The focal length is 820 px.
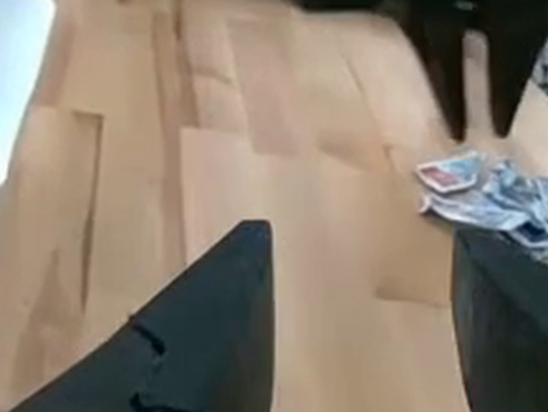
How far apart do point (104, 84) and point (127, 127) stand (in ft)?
0.165

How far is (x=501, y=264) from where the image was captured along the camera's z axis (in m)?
0.093

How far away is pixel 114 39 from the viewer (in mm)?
599

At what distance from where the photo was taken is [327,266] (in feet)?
1.473

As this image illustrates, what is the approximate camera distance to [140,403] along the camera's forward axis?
6.4cm

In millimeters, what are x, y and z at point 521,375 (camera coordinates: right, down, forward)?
(25, 17, 83)

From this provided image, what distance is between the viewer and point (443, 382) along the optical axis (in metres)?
0.396

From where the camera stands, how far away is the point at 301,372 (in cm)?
38.1

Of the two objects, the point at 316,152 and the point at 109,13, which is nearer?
the point at 316,152

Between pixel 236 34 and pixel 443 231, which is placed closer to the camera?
pixel 443 231

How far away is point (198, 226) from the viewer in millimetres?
450

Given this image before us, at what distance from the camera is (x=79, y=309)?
37.9cm

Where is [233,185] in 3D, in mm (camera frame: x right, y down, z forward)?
(-24, -13, 490)

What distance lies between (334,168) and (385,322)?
14.1 centimetres

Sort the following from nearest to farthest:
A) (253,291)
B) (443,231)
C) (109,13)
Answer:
(253,291) < (443,231) < (109,13)

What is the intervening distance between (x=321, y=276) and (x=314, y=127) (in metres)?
0.158

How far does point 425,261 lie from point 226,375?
41.4 cm

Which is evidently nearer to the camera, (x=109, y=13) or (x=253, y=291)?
(x=253, y=291)

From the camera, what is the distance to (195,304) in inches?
3.21

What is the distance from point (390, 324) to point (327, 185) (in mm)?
120

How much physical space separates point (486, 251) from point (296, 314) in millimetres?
319

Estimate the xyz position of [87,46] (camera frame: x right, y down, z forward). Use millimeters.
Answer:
(-133, -114, 578)

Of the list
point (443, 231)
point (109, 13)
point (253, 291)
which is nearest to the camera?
point (253, 291)
